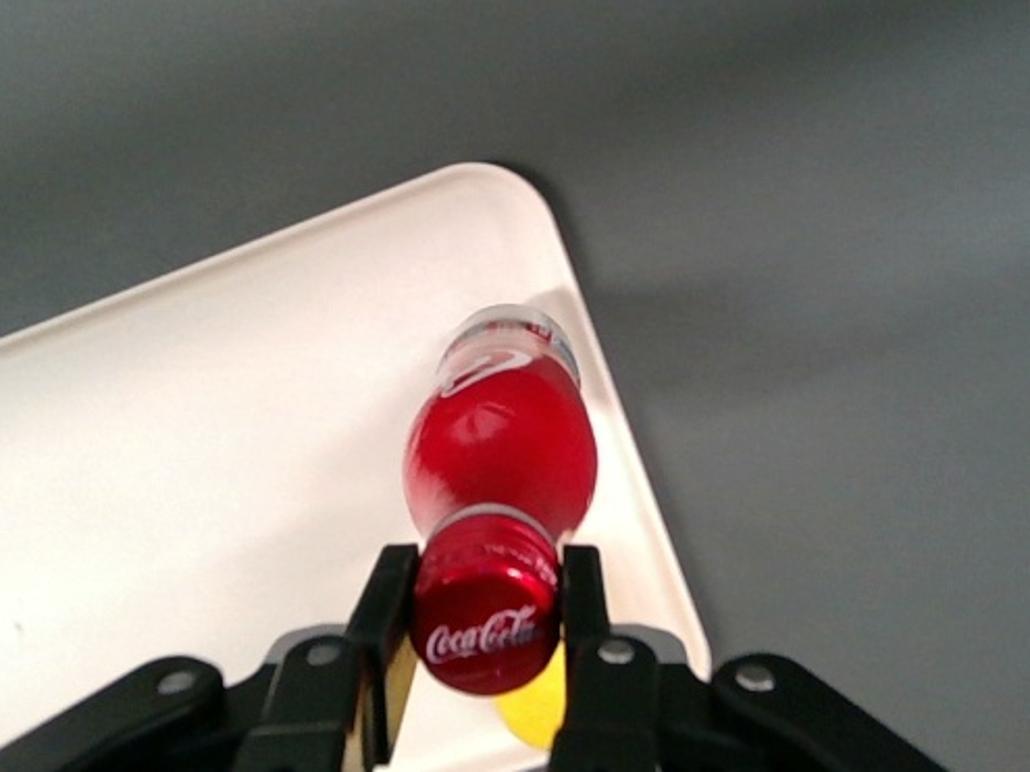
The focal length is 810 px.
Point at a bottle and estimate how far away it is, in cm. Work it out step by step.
Pixel: (498, 450)
Endpoints: (408, 507), (589, 507)
Apparent size = 589 - 408 = 181 px
Real size ≈ 4.1 cm
Distance from the camera = focal length · real size / apparent size = 810 · 4.1 / 181 = 18.3 cm
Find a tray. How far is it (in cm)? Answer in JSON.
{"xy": [125, 460], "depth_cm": 35.1}
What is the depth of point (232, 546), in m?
0.35
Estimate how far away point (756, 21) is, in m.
0.32
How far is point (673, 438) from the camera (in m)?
0.34
